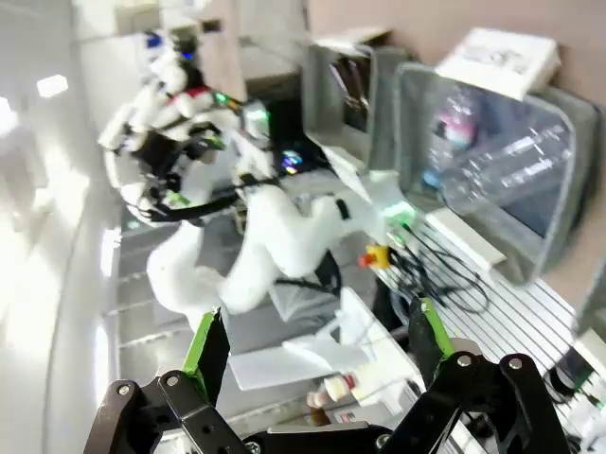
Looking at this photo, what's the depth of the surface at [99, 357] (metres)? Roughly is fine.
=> I'd say 2.60 meters.
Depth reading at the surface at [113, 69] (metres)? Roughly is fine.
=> The camera is 4.29 meters from the surface at [113, 69].
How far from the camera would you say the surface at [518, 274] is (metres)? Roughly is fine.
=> I'd say 0.37 meters.
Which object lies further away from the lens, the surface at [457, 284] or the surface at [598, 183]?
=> It would be the surface at [457, 284].
